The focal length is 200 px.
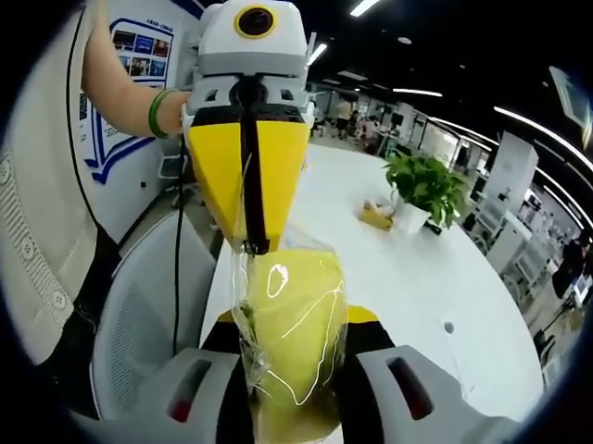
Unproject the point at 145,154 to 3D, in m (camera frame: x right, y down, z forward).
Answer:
(-1.435, -0.613, 1.350)

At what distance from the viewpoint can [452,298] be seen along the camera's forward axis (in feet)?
1.441

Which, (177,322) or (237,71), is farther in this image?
(177,322)

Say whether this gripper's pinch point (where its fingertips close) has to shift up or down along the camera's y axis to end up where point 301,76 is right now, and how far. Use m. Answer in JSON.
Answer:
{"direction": "up", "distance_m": 0.166}

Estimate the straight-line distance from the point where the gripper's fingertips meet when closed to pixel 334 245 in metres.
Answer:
0.465

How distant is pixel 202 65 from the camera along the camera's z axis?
94 mm

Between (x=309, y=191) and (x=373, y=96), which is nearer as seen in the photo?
(x=309, y=191)

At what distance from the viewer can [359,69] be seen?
3959 millimetres

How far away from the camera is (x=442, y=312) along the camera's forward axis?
39.6cm

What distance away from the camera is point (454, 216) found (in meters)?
0.576

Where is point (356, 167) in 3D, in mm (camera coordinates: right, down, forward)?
(417, -364, 1313)

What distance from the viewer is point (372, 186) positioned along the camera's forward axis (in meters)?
1.058

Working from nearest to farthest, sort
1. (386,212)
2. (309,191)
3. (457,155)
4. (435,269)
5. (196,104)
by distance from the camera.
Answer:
(196,104), (435,269), (386,212), (309,191), (457,155)

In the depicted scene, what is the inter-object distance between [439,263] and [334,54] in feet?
17.005

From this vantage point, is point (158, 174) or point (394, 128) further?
point (394, 128)

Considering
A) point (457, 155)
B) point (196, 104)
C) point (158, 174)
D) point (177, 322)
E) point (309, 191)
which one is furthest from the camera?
point (457, 155)

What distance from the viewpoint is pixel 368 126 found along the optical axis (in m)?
4.945

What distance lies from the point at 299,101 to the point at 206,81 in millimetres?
68

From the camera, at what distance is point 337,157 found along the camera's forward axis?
1.441 meters

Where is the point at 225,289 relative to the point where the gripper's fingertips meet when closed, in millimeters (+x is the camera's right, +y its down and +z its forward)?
(-172, 101, 269)

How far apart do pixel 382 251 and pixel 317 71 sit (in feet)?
19.617

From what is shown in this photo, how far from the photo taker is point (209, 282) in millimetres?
420

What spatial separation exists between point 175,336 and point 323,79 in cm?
636.6

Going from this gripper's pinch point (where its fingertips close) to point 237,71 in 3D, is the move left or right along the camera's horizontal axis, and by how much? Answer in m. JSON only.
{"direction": "left", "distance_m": 0.054}

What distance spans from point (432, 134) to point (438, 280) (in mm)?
6095

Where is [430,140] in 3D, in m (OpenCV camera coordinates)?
(4.081, -2.430, 4.632)

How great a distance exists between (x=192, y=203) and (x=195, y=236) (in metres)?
1.764
